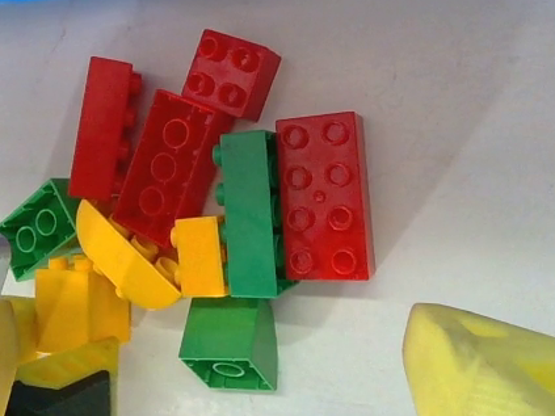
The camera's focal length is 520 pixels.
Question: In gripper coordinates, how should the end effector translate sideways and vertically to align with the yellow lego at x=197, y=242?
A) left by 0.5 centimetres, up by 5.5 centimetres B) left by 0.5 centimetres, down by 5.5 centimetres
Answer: B

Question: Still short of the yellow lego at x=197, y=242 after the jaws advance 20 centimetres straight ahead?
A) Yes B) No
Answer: B

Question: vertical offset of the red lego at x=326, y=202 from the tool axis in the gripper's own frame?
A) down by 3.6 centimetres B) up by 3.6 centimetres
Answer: A

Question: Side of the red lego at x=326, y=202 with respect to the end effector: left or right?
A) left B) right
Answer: B

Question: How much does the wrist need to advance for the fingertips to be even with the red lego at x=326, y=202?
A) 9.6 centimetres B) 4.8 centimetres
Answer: A

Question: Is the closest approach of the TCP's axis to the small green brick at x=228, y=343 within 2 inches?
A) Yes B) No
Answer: B

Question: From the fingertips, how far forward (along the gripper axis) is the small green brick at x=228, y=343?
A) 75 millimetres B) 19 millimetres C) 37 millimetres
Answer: A

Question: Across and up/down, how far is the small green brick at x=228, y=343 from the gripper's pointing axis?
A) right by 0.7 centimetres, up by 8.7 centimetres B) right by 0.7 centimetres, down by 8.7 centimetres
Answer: B

